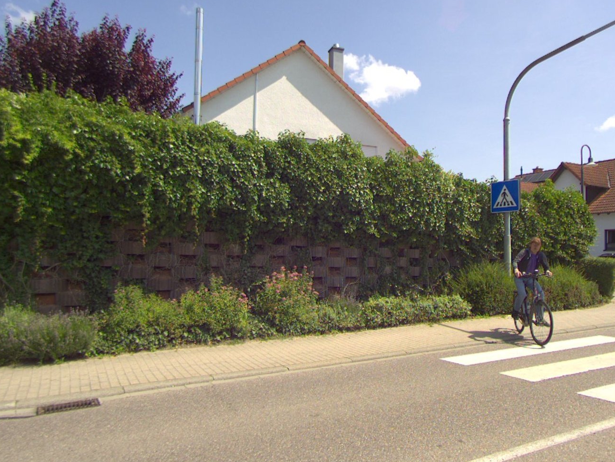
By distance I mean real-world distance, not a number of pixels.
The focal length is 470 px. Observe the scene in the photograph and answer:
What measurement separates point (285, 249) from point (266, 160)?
177 centimetres

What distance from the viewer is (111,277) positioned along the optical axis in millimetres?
7841

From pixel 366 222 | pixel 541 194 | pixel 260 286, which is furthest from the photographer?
pixel 541 194

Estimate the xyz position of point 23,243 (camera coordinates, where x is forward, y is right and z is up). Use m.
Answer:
(7.15, -4.28, -0.18)

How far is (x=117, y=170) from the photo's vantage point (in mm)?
7328

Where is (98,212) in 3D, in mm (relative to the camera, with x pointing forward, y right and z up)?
(7837, -3460, 301)

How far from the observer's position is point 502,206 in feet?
37.6

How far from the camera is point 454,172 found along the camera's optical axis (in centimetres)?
1162

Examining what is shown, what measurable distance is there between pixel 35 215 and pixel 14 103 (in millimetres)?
1542

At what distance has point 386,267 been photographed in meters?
10.7

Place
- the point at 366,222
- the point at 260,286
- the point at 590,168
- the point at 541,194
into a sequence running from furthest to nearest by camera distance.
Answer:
the point at 590,168, the point at 541,194, the point at 366,222, the point at 260,286

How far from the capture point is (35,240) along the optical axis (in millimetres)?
7230

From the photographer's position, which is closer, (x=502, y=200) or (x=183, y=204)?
(x=183, y=204)

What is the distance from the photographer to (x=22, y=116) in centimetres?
674

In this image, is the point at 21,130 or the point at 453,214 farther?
the point at 453,214

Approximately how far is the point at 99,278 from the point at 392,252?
20.4 feet

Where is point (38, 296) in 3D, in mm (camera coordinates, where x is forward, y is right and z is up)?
(7425, -4209, -995)

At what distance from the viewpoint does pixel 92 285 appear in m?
7.70

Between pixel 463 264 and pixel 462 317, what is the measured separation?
7.08ft

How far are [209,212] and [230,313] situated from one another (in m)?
1.89

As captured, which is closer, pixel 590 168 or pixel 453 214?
pixel 453 214

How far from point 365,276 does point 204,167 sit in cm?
428

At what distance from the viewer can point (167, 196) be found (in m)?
7.73
